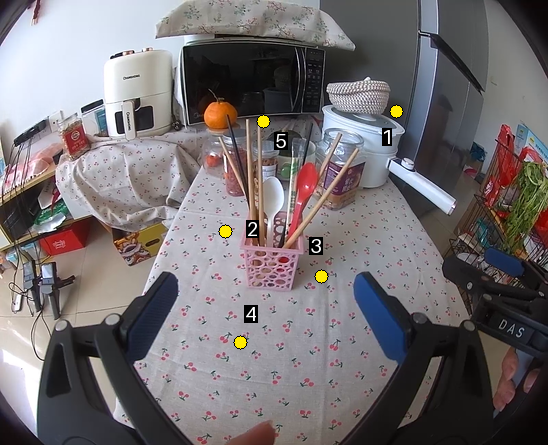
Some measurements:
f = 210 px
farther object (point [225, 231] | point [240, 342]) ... point [225, 231]
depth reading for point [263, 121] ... 25.9 in
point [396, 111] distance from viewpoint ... 21.0 in
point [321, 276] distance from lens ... 13.0 in
